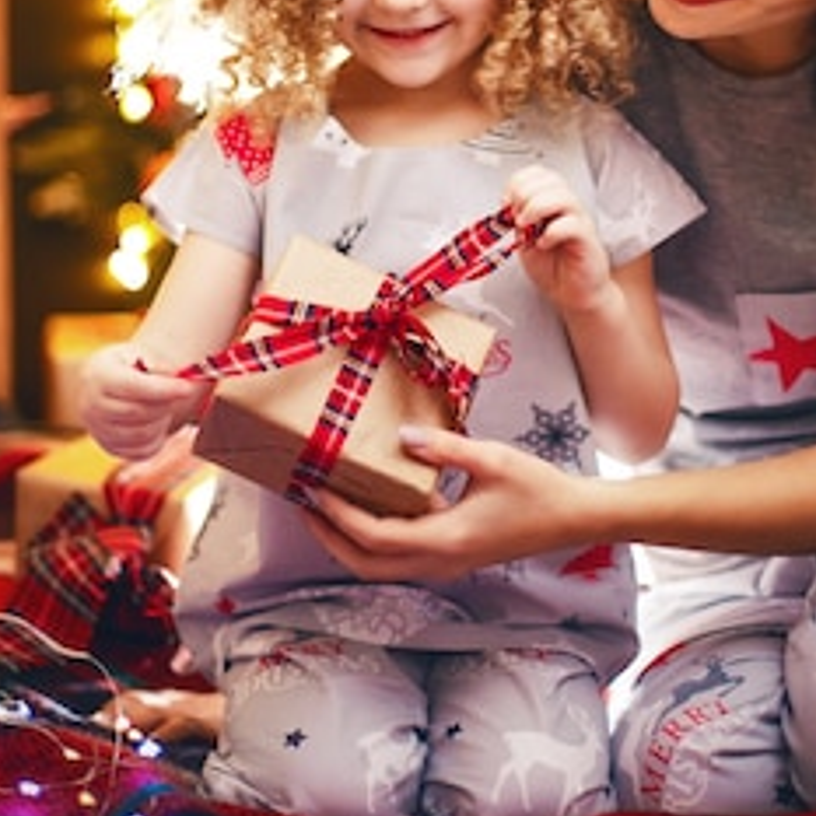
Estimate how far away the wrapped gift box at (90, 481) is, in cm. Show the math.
Edges: (12, 499), (210, 499)
Real size ≈ 18.4 cm
Apparent size = 210 - 12 = 198 px
Focal length ≈ 2610 px
Distance from the camera = focal length × real size / apparent size = 2610 × 18.4 / 198 = 242.5 cm
